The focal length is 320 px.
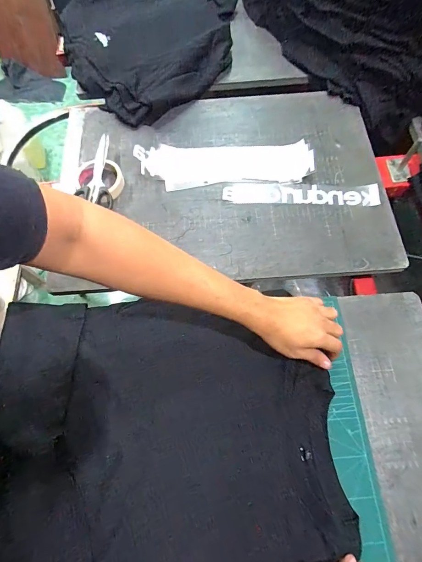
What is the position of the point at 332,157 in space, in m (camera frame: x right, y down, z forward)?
(0.253, -0.257, 0.665)

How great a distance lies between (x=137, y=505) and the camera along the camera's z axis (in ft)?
1.484

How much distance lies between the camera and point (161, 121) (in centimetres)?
70.3

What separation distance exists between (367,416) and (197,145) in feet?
1.958

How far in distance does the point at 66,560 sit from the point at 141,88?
0.836 meters

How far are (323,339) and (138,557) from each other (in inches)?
15.02

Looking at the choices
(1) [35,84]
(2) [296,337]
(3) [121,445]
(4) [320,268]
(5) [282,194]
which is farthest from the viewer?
(1) [35,84]

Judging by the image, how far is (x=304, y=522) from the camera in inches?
16.54

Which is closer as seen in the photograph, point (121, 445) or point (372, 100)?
point (121, 445)

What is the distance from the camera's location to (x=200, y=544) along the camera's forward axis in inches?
16.89

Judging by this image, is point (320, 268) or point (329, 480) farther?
point (320, 268)

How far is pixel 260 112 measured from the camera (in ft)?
2.292

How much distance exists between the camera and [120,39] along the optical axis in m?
0.779

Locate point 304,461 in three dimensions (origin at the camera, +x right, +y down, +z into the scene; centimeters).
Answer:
(13.3, 25.7, 45.4)

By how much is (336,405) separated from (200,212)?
0.409 m

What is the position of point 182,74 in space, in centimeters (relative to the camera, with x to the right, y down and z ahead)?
(-6.3, -46.1, 71.6)

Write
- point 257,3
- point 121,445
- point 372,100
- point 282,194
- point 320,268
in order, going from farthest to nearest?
point 257,3 → point 372,100 → point 282,194 → point 320,268 → point 121,445

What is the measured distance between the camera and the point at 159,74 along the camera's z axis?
2.335 ft

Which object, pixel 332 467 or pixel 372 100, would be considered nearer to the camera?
pixel 332 467

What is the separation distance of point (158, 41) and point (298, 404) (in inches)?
33.67

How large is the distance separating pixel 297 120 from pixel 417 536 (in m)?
0.743

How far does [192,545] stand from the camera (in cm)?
42.9

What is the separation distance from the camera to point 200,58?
2.395 feet
